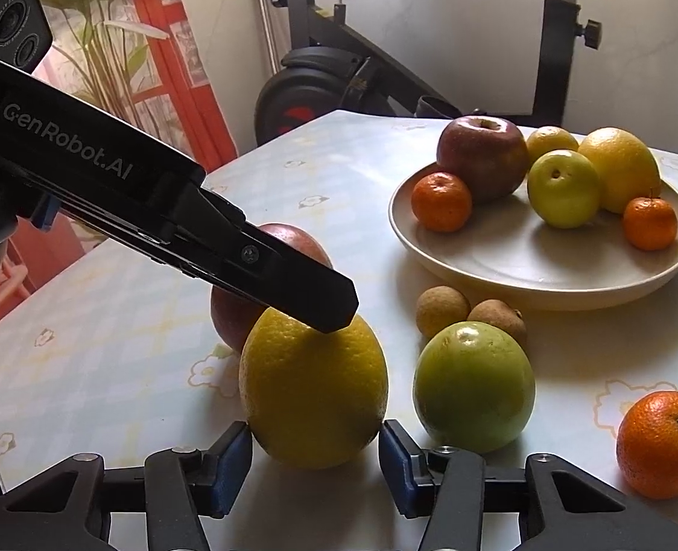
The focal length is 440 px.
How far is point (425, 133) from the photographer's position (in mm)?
473

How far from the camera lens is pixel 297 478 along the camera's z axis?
0.16m

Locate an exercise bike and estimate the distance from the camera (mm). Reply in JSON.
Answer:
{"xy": [336, 64], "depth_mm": 937}

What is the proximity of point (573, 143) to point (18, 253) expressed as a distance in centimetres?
77.3

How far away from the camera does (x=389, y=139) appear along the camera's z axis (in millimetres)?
482

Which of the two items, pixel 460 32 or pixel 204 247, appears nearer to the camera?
pixel 204 247

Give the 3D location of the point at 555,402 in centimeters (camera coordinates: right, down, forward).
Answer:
(9.0, 5.0, 16.6)

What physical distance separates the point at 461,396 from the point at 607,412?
74 millimetres

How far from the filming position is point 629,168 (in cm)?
23.1

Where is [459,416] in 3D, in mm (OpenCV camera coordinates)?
(40, 45, 138)

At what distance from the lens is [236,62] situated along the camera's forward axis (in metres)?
1.23

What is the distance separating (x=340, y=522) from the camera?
0.470ft

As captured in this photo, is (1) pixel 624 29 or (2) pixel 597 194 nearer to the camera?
(2) pixel 597 194

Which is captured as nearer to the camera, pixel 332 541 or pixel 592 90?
pixel 332 541

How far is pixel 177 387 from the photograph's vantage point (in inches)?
8.82

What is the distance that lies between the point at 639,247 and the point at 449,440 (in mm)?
177

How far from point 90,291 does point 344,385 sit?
0.31 m

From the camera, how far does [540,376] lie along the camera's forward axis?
17.9cm

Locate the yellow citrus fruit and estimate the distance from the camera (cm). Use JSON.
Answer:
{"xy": [315, 390], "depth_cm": 12.2}
